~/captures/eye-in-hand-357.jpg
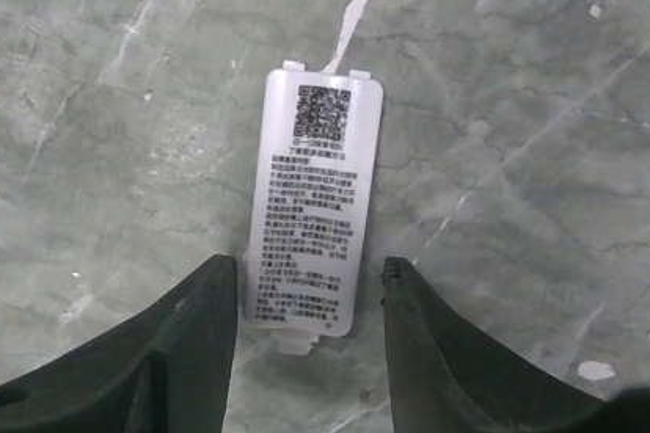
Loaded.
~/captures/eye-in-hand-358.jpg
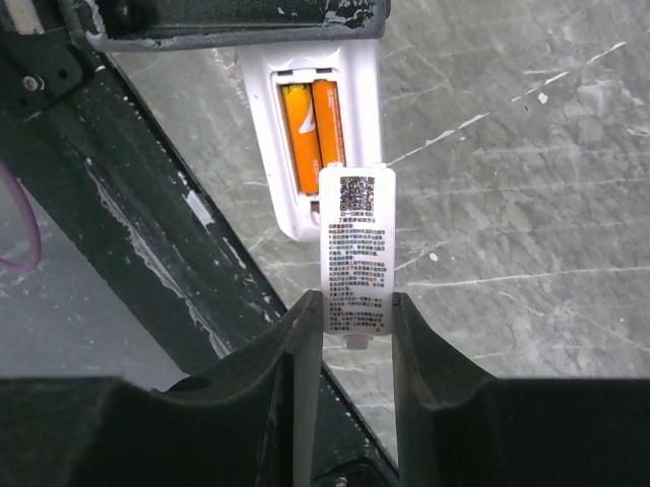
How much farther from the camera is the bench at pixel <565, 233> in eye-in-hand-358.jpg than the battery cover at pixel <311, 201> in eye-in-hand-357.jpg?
19.9 centimetres

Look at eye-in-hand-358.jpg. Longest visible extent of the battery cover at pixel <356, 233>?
5.9 centimetres

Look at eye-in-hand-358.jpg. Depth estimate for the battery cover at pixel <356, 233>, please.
14.6 centimetres

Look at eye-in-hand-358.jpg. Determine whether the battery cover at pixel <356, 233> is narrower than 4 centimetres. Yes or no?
Yes

